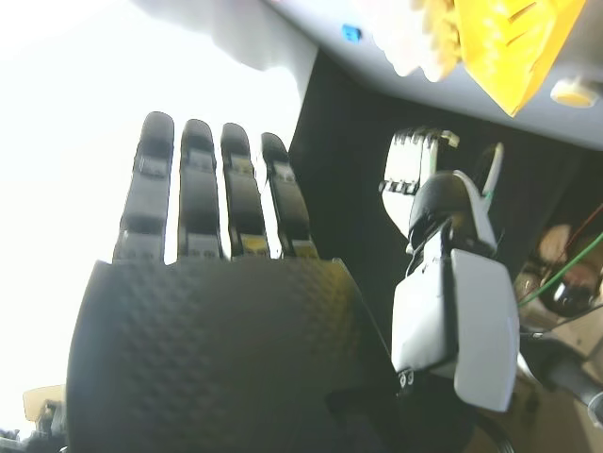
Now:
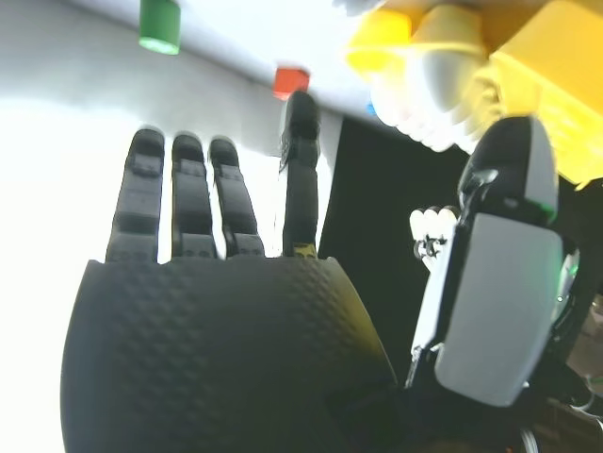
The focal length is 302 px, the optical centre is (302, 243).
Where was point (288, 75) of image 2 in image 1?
out of view
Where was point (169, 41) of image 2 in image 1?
out of view
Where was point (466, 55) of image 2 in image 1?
out of view
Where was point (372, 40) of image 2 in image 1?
out of view
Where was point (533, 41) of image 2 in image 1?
out of view
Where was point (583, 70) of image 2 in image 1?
out of view
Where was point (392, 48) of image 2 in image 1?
out of view
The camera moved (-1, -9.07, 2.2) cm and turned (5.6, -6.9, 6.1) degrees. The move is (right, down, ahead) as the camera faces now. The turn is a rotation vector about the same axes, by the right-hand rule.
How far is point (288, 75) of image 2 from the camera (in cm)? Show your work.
In image 1: out of view, so can't triangulate
Estimated depth ≈ 40.5 cm
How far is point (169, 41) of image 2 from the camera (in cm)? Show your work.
In image 1: out of view, so can't triangulate
Estimated depth ≈ 24.5 cm
